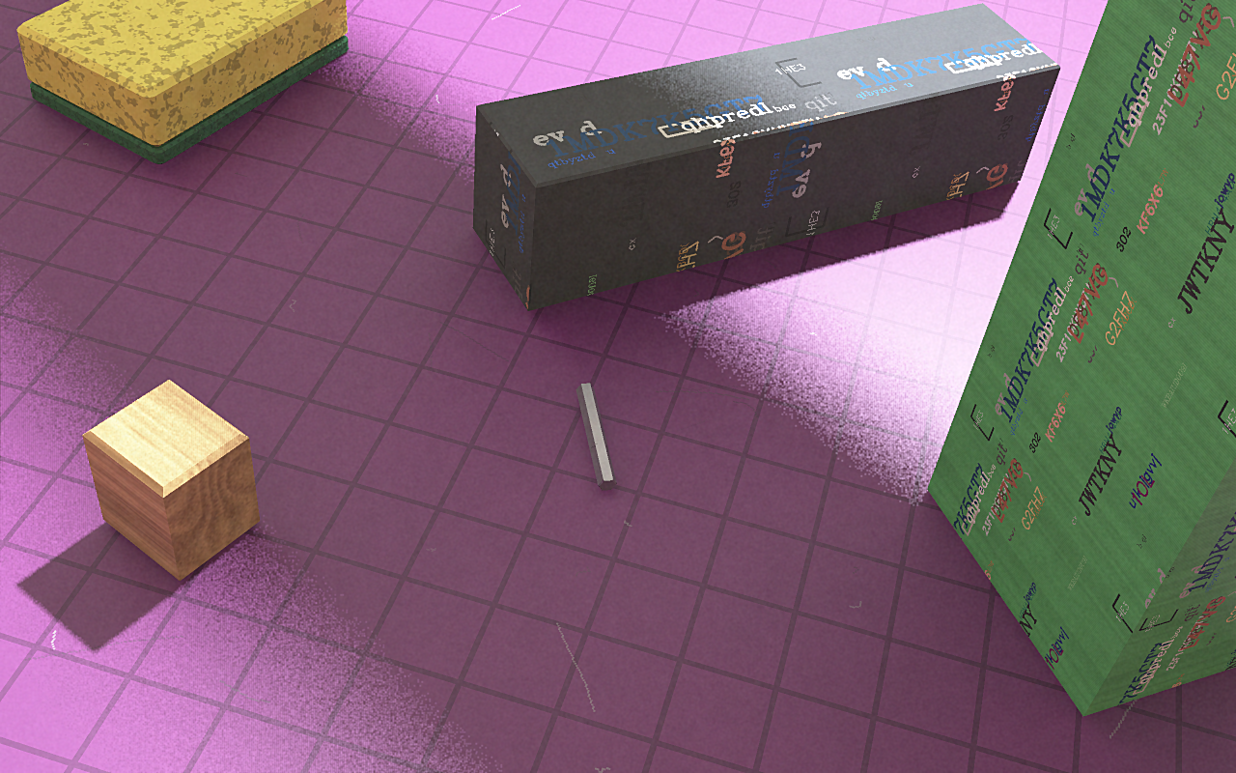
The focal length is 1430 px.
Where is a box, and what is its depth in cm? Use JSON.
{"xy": [751, 150], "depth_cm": 40.9}
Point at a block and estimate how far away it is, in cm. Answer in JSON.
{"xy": [173, 478], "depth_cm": 31.4}
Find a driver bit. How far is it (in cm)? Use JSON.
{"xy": [596, 437], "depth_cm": 37.3}
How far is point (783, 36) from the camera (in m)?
0.534
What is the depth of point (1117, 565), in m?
0.307
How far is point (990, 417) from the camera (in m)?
0.342
